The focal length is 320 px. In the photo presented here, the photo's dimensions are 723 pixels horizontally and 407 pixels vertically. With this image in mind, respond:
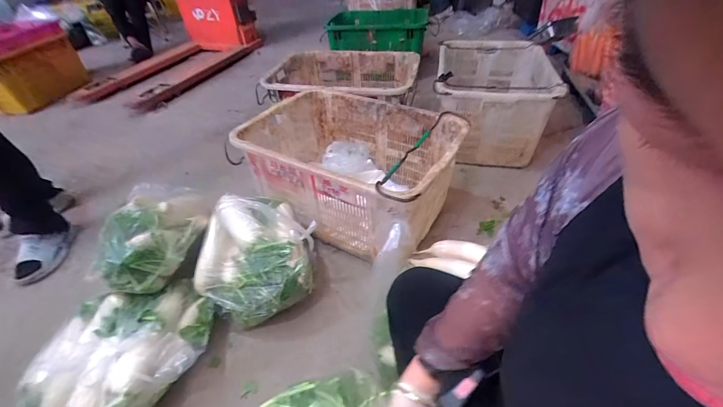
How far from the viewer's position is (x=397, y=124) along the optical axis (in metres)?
1.161

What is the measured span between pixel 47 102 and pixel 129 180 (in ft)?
3.267

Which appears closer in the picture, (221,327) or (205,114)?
(221,327)

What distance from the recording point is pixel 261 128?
3.547ft

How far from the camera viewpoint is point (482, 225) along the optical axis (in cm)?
113.7

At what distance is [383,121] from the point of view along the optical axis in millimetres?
1181

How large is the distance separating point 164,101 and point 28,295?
1.065 m

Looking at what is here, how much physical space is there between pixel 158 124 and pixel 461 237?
166.7cm

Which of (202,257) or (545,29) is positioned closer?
(202,257)

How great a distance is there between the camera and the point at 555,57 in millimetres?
2059

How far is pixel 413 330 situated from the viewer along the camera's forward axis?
0.616 meters

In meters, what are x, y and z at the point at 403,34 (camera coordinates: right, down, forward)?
(0.237, -0.955, 1.833)

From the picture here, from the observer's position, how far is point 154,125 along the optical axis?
5.759 ft

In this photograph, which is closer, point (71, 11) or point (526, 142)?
point (526, 142)

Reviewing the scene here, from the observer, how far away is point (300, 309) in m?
0.951

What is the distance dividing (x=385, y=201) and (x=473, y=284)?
38.2 centimetres

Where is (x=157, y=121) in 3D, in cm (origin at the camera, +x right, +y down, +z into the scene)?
(-109.5, -44.0, 173.5)

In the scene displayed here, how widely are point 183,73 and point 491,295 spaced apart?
2.224 metres

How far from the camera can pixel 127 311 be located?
0.750 meters

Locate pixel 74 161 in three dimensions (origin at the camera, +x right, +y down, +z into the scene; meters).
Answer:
(-1.283, -0.188, 1.444)

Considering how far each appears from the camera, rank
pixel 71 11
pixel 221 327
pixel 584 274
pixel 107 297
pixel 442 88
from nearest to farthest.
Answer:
pixel 584 274 < pixel 107 297 < pixel 221 327 < pixel 442 88 < pixel 71 11

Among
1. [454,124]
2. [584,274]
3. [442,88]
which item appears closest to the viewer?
[584,274]

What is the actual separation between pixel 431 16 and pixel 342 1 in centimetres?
70.3
